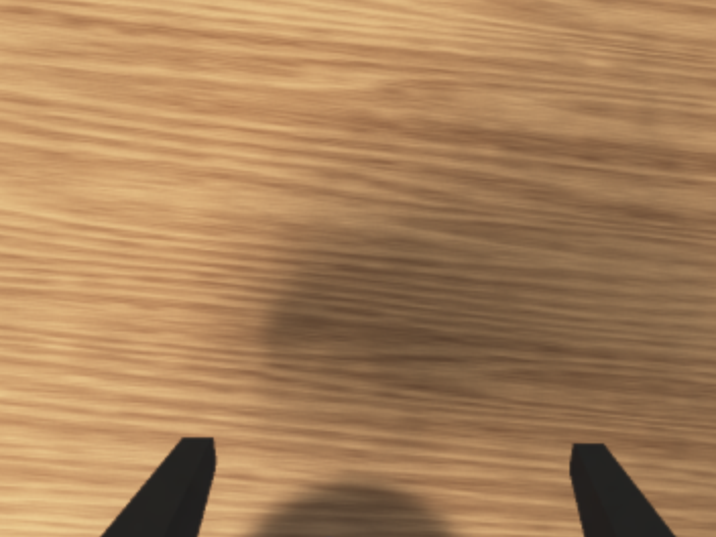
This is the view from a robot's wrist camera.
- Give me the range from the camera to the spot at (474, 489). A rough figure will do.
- 178mm
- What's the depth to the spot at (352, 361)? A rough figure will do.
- 180mm
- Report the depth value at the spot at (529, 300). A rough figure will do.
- 182mm
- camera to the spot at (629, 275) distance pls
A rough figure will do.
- 183mm
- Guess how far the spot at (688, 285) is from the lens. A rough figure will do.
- 182mm
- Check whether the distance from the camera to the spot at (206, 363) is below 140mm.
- no
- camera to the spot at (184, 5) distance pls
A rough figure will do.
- 187mm
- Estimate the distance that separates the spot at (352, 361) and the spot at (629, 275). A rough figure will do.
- 78mm
